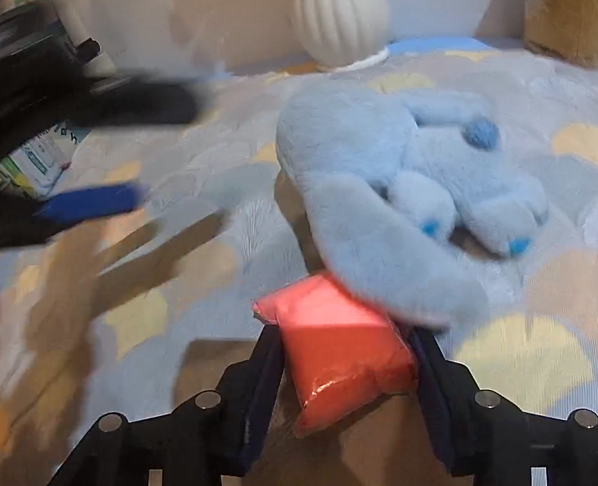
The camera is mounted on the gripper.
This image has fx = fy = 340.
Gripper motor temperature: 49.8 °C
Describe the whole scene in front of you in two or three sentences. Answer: A black gripper is positioned around a shiny orange-red packet on a surface covered with a pastel scallop pattern. A pale blue plush toy with long floppy ears lies just behind the packet, and a white ribbed object stands in the background. Blurred dark objects, one with a blue part, show at the left edge.
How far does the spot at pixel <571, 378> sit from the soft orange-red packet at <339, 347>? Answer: Approximately 3.4in.
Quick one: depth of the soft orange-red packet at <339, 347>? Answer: Approximately 4.0in.
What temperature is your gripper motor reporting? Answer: My gripper motor is reporting 49.8 °C.
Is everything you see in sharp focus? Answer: No, the dark objects at the left edge are noticeably blurred.
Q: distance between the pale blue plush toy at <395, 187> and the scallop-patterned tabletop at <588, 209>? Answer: Approximately 4.1in.
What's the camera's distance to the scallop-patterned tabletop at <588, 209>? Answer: Approximately 4.7in.
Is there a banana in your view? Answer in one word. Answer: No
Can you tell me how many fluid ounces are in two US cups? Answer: Two US cups equal 16 US fluid ounces.
